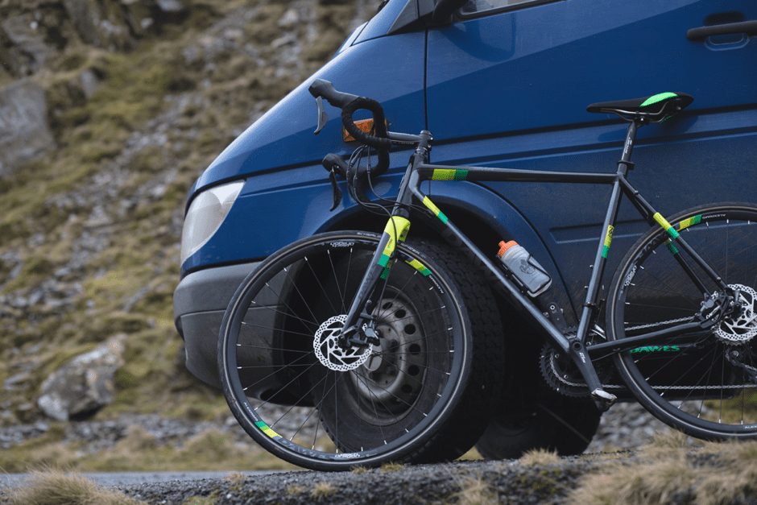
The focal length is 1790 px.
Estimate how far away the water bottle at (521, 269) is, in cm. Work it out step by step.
Endpoints: (500, 241), (545, 291)
True size ≈ 25.2 cm
Size in the image = √((545 - 500)² + (291 - 241)²) = 67 px
Distance = focal length · true size / size in the image = 1790 · 25.2 / 67 = 673.3 cm
